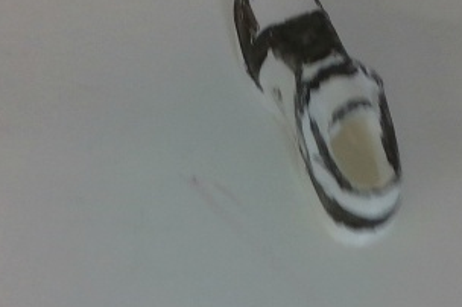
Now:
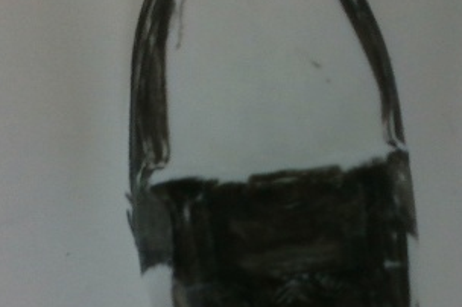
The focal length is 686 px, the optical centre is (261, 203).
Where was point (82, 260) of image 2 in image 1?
[257, 121]
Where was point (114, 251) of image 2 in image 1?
[268, 115]
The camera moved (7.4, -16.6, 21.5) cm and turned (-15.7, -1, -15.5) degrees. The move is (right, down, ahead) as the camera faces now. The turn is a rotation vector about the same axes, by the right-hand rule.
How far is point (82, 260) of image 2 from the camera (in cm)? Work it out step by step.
Same point in image 1: (257, 121)
Lens distortion: small
Corrected for the turn = (257, 121) rotated by (15.7, 1, 15.5) degrees = (319, -75)
Shift in y = -75 − 260 = -335 px
Pixels from centre = -75 − 203 = -278 px
Depth = (focal length × move down − pixels from centre × move ahead) ÷ shift = (686 × (-16.6) − (-278) × 21.5) ÷ (-335) = (-11387.6 − (-5977)) ÷ (-335) = -5410.6 ÷ (-335) = 16.2 cm
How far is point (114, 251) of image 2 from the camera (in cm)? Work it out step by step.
Same point in image 1: (268, 115)
Lens distortion: small
Corrected for the turn = (268, 115) rotated by (15.7, 1, 15.5) degrees = (333, -79)
Shift in y = -79 − 251 = -330 px
Pixels from centre = -79 − 203 = -282 px
Depth = (focal length × move down − pixels from centre × move ahead) ÷ shift = (686 × (-16.6) − (-282) × 21.5) ÷ (-330) = (-11387.6 − (-6063)) ÷ (-330) = -5324.6 ÷ (-330) = 16.1 cm
